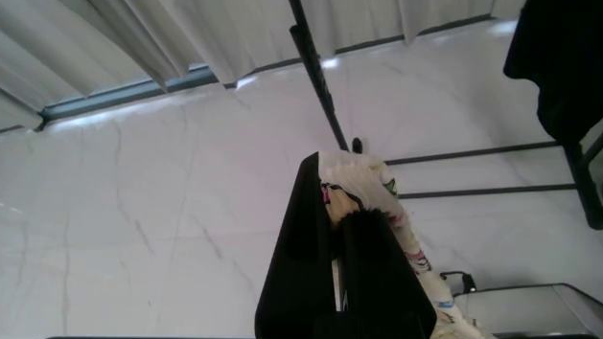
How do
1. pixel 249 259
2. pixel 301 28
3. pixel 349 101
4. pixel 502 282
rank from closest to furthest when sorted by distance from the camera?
pixel 301 28, pixel 502 282, pixel 249 259, pixel 349 101

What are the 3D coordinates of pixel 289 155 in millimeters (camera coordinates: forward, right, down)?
(1402, -56, -62)

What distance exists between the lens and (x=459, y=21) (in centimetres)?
142.8

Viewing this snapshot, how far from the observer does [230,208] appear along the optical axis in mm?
1353

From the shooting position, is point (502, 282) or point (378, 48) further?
point (378, 48)

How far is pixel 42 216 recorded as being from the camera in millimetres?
1666

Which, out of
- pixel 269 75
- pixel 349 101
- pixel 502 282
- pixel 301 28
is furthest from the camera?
pixel 269 75

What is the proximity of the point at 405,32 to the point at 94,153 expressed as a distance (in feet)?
5.925

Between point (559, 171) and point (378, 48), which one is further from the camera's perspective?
point (378, 48)

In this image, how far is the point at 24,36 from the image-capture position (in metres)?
1.554

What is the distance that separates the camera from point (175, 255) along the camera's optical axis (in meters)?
1.316

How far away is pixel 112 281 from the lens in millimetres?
1343

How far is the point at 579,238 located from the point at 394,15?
1117 millimetres

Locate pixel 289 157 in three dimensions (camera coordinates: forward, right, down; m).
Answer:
(1.397, -0.055, -0.053)

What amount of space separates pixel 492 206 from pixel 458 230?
0.464 ft

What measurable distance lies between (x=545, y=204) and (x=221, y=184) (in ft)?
4.047

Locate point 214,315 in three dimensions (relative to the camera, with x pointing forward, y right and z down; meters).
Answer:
(1.148, -0.324, 0.544)

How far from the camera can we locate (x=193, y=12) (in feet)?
4.457

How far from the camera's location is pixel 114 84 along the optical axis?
6.011ft

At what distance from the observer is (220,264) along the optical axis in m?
1.239

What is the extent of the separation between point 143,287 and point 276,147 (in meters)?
0.822

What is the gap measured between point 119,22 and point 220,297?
131.1 centimetres

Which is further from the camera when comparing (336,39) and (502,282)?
(336,39)
